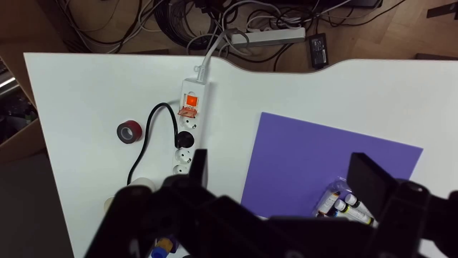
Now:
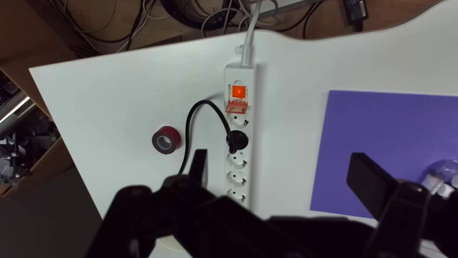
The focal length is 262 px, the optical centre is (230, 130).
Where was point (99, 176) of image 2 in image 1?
[65, 156]
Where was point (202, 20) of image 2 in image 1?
[189, 40]
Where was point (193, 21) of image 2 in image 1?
[180, 39]
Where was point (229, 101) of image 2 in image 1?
[183, 107]
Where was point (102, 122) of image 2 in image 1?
[77, 108]
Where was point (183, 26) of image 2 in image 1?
[171, 42]
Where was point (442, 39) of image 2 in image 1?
[341, 88]
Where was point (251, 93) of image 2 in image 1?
[201, 103]
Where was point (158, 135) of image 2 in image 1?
[123, 126]
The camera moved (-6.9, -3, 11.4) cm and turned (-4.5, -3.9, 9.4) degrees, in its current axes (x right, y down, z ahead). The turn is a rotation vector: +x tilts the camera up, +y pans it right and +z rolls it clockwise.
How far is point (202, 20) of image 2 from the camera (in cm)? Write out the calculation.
Match in image 1: (189, 40)
Lens distortion: small
Corrected for the turn = (189, 40) rotated by (4.5, 3.9, -9.4) degrees = (190, 24)
Shift in x = 190 - 202 = -12 px
Pixels from centre = 190 - 230 = -40 px
Depth = (focal length × move right - pixels from centre × move ahead) / shift = (262 × (-6.9) - (-40) × 11.4) / (-12) = (-1807.8 - (-456)) / (-12) = -1351.8 / (-12) = 112.6 cm
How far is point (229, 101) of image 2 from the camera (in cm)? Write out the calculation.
Match in image 1: (183, 107)
Lens distortion: small
Corrected for the turn = (183, 107) rotated by (4.5, 3.9, -9.4) degrees = (196, 93)
Shift in x = 196 - 229 = -33 px
Pixels from centre = 196 - 230 = -34 px
Depth = (focal length × move right - pixels from centre × move ahead) / shift = (262 × (-6.9) - (-34) × 11.4) / (-33) = (-1807.8 - (-387.6)) / (-33) = -1420.2 / (-33) = 43.0 cm
